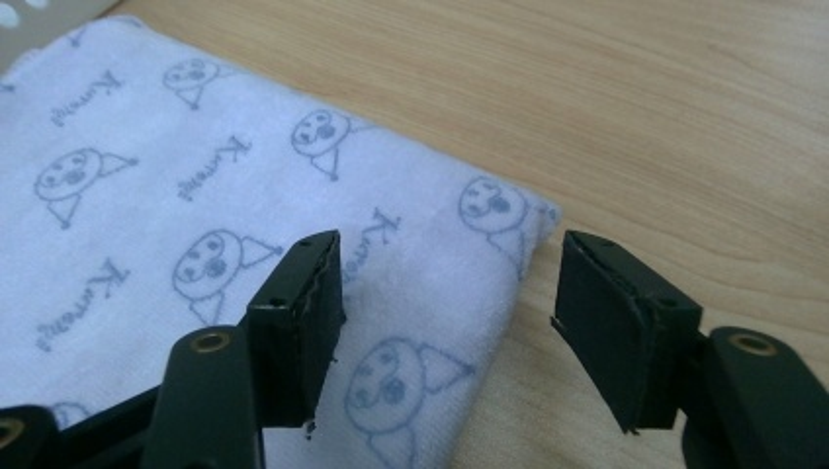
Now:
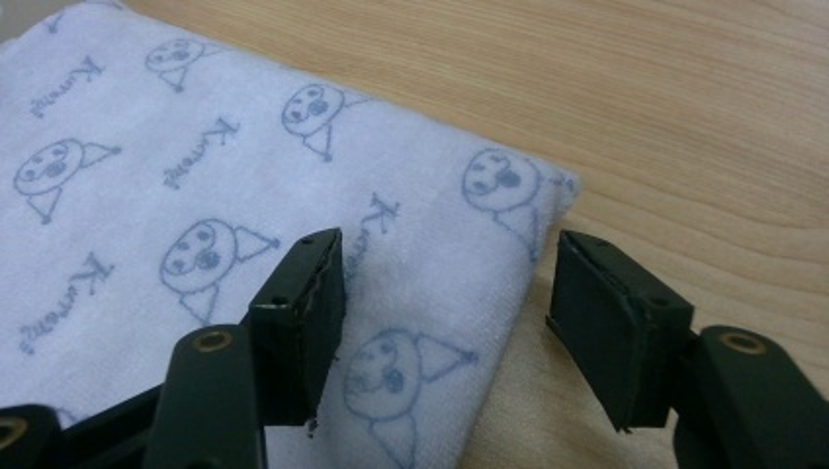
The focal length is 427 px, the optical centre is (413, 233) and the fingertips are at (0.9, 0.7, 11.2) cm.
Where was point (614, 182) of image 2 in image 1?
[592, 213]
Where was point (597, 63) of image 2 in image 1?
[580, 101]
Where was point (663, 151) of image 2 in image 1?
[637, 186]
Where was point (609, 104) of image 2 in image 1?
[589, 140]
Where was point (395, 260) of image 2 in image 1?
[396, 268]
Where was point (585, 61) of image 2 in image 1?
[570, 99]
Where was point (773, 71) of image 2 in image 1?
[736, 117]
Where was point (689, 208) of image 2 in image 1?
[657, 239]
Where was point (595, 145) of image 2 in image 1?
[576, 177]
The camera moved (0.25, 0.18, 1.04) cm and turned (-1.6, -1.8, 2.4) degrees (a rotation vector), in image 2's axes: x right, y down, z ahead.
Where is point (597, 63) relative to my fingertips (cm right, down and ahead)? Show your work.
In image 1: (580, 101)
Lens distortion: small
Corrected for the turn = (580, 101) rotated by (1.6, 1.8, -2.4) degrees = (591, 79)
Shift in y = 79 - 63 = 16 px
Pixels from centre = 79 - 233 = -154 px
Depth = (focal length * move down - pixels from centre * move ahead) / shift = (427 * 0.18 - (-154) * 1.04) / 16 = (76.86 - (-160.16)) / 16 = 237.02 / 16 = 14.8 cm
Right of the camera = (x - centre x) * depth / focal length = (597 - 413) * 14.8 / 427 = 6.4 cm
Down from the camera = (y - centre y) * depth / focal length = (63 - 233) * 14.8 / 427 = -5.9 cm
Offset = (right, down, depth) - fingertips = (6.4, -5.9, 14.8) - (0.9, 0.7, 11.2) = (5.5, -6.6, 3.6) cm
If I closed now, would that point be between the fingertips? no
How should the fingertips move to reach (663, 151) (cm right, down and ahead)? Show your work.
In image 1: (637, 186)
Lens distortion: small
Corrected for the turn = (637, 186) rotated by (1.6, 1.8, -2.4) degrees = (653, 163)
Shift in y = 163 - 151 = 12 px
Pixels from centre = 163 - 233 = -70 px
Depth = (focal length * move down - pixels from centre * move ahead) / shift = (427 * 0.18 - (-70) * 1.04) / 12 = (76.86 - (-72.8)) / 12 = 149.66 / 12 = 12.5 cm
Right of the camera = (x - centre x) * depth / focal length = (663 - 413) * 12.5 / 427 = 7.3 cm
Down from the camera = (y - centre y) * depth / focal length = (151 - 233) * 12.5 / 427 = -2.4 cm
Offset = (right, down, depth) - fingertips = (7.3, -2.4, 12.5) - (0.9, 0.7, 11.2) = (6.4, -3.1, 1.3) cm
If I closed now, would that point be between the fingertips? no
